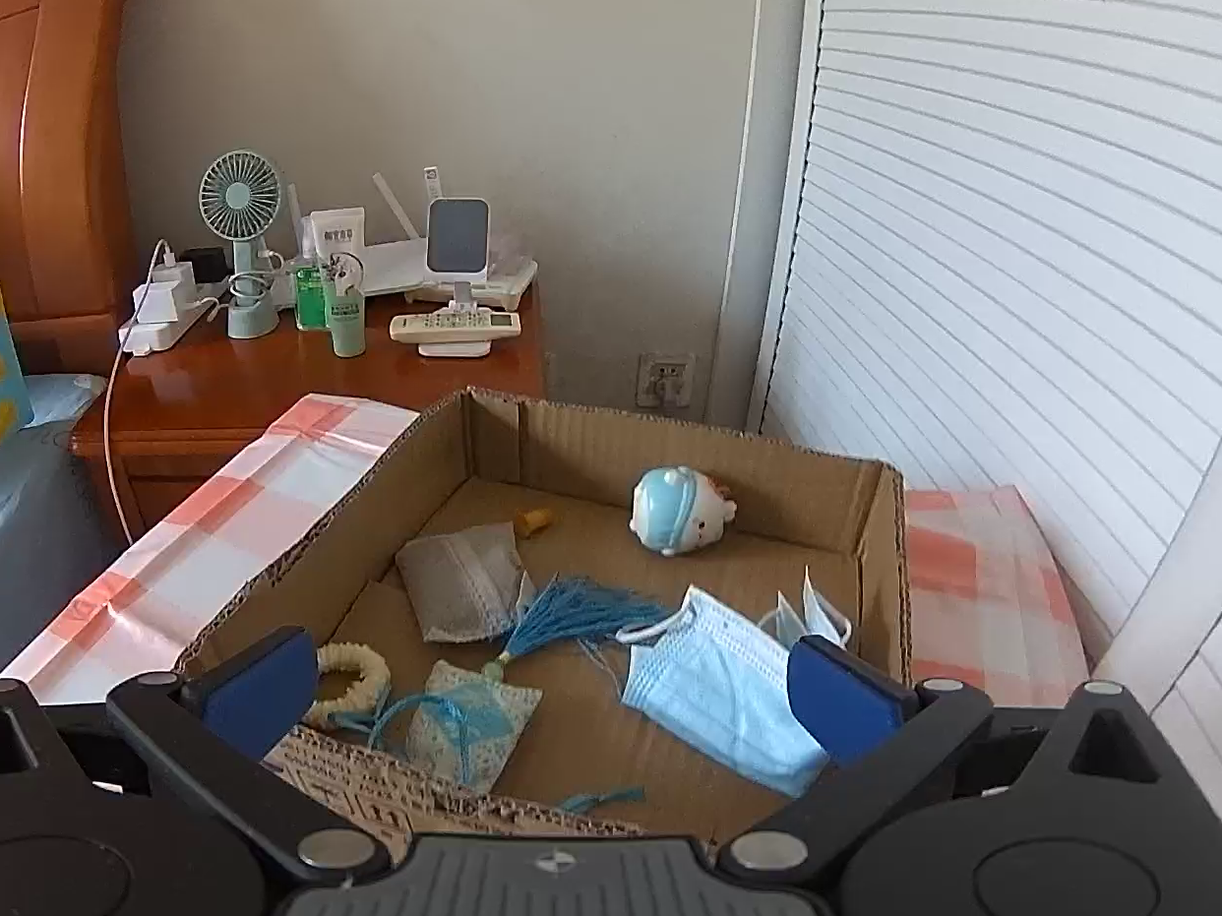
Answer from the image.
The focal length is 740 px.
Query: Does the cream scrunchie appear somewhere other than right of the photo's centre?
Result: yes
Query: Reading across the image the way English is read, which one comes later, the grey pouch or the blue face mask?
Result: the blue face mask
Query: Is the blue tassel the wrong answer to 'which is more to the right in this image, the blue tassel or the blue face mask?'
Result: yes
